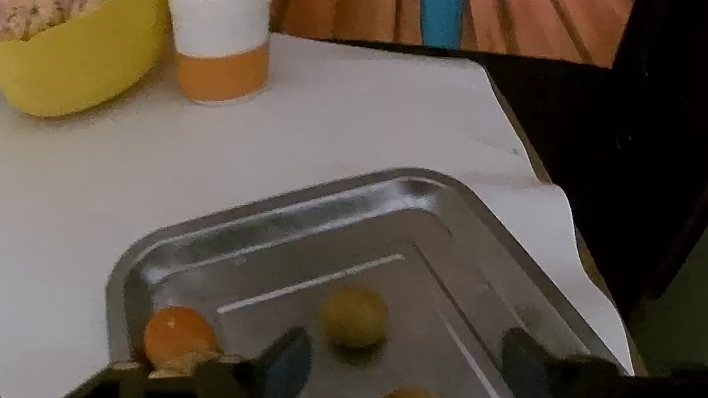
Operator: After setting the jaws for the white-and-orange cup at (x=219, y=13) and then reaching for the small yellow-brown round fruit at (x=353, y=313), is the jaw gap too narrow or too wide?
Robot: too wide
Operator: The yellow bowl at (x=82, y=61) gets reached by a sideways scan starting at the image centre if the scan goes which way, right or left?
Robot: left
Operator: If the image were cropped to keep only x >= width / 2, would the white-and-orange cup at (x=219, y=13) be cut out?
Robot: yes
